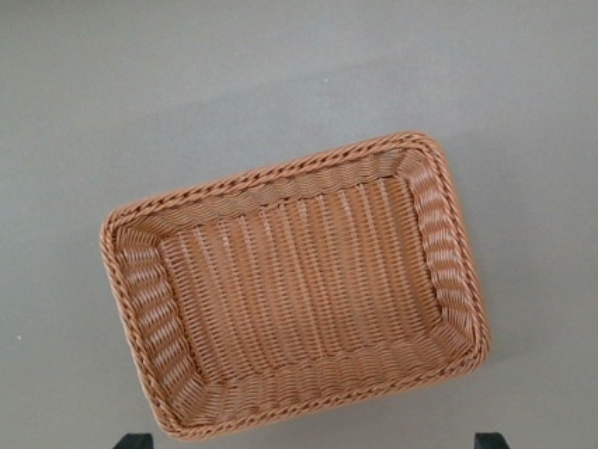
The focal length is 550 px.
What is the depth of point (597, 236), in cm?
57.9
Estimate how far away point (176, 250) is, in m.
0.574
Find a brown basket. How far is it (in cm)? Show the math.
Pixel: (309, 284)
Edges: (127, 333), (468, 244)
Apparent span = sqrt((468 - 127)^2 + (333 - 244)^2) = 352 px
Physical span ≈ 34.0 cm
Depth = focal length * physical span / apparent span = 550 * 34.0 / 352 = 53.1 cm
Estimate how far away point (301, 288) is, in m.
0.581
